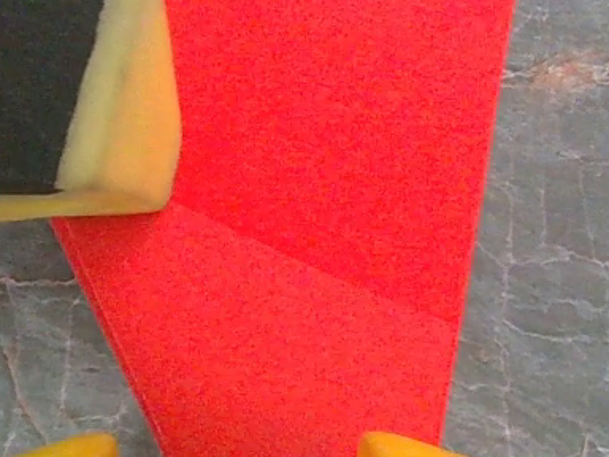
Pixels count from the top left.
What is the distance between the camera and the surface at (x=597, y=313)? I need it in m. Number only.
0.140
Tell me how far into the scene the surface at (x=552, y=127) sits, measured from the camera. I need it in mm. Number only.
153
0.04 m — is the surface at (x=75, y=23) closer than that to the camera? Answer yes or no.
no
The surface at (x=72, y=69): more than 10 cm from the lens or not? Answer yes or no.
no
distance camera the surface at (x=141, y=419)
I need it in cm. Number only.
12.5
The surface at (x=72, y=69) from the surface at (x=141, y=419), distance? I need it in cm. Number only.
8.3
